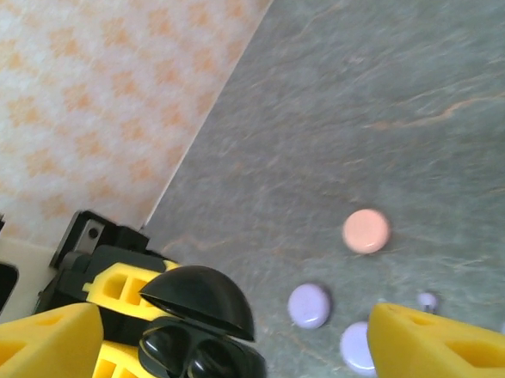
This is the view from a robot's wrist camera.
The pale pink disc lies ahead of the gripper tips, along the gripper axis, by 23.9 centimeters.
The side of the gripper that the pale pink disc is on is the right.
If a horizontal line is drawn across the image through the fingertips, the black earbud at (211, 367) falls below it.
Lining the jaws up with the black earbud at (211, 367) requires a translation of 0.7 centimeters left and 2.5 centimeters down.
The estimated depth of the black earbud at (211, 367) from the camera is 10.7 centimeters.
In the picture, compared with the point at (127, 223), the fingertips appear lower.
